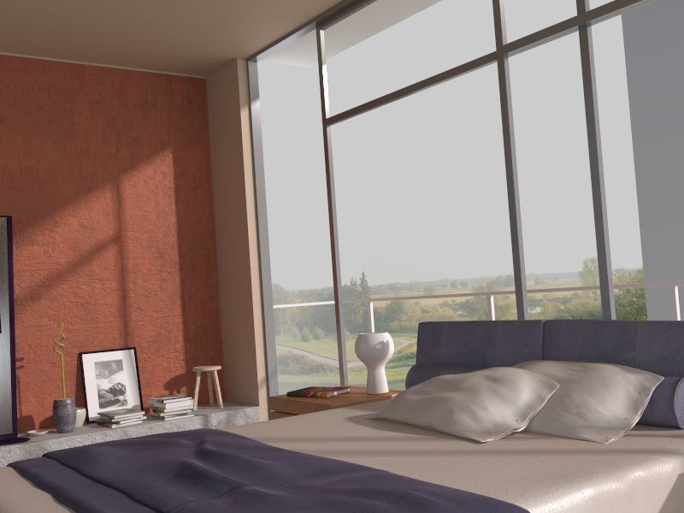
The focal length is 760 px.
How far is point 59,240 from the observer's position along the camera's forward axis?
5.87 meters

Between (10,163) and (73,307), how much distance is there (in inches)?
47.2

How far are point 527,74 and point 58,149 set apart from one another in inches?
766

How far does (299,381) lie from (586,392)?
20.6m

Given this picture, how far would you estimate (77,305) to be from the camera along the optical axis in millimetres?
5911

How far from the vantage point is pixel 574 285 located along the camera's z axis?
896 inches

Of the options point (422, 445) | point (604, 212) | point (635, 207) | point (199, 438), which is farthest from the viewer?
point (635, 207)

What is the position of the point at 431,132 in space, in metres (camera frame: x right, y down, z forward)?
(2.71, -3.78, 23.19)

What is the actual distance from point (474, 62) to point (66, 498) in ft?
10.6

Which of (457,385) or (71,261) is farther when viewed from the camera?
(71,261)

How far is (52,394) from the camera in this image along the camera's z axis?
18.8ft

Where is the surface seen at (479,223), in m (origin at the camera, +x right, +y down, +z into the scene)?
(4.12, -0.99, 22.99)

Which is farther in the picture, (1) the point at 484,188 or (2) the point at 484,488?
(1) the point at 484,188

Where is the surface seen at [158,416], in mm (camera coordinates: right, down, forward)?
(-1423, 1244, 5826)

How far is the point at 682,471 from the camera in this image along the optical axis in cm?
238

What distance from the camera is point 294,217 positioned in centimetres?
2328

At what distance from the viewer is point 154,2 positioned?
5.03 m

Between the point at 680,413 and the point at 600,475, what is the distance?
28.7 inches

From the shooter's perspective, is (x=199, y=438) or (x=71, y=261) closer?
(x=199, y=438)

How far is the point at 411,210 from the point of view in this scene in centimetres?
2311

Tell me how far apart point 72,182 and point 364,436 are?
12.9ft

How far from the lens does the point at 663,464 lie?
234 centimetres

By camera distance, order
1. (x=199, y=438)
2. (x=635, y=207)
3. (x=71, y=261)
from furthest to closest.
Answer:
(x=635, y=207)
(x=71, y=261)
(x=199, y=438)
